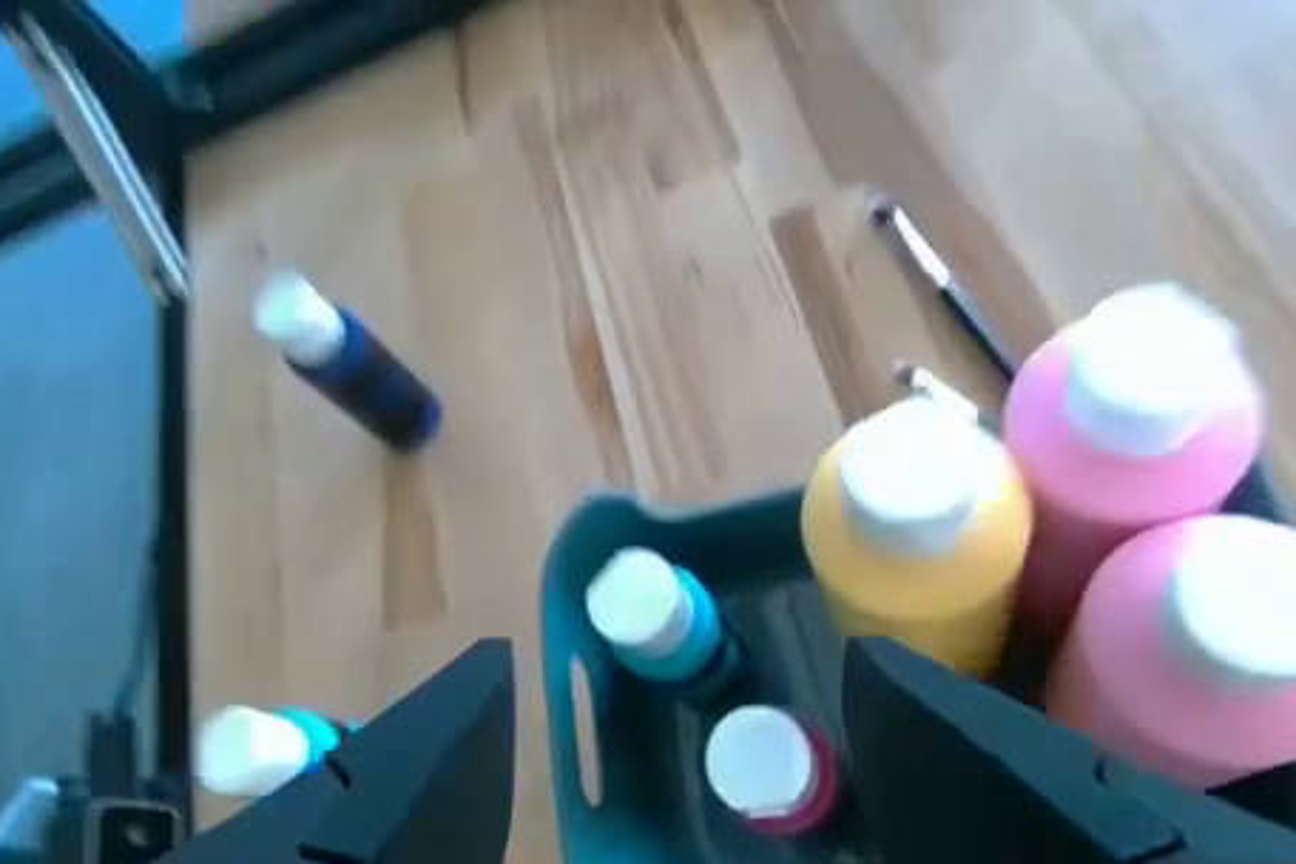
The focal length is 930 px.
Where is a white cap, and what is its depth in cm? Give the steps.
Position in the image: (1155, 345)
Edge pixels: (1097, 304), (1195, 430)
Span in the image = sqrt((1195 - 1097)^2 + (430 - 304)^2) = 160 px
True span: about 3.0 cm
Depth = focal length * true span / span in the image = 930 * 3.0 / 160 = 17.4 cm
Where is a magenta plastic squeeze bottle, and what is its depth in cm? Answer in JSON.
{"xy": [1132, 413], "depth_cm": 17.4}
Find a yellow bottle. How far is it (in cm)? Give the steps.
Position in the image: (916, 510)
Edge pixels: (809, 491), (1022, 560)
Span in the image = sqrt((1022 - 809)^2 + (560 - 491)^2) = 224 px
True span: about 4.7 cm
Depth = focal length * true span / span in the image = 930 * 4.7 / 224 = 19.5 cm
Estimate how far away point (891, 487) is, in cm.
18.2
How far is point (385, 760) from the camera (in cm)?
7.3
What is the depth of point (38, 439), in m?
1.810
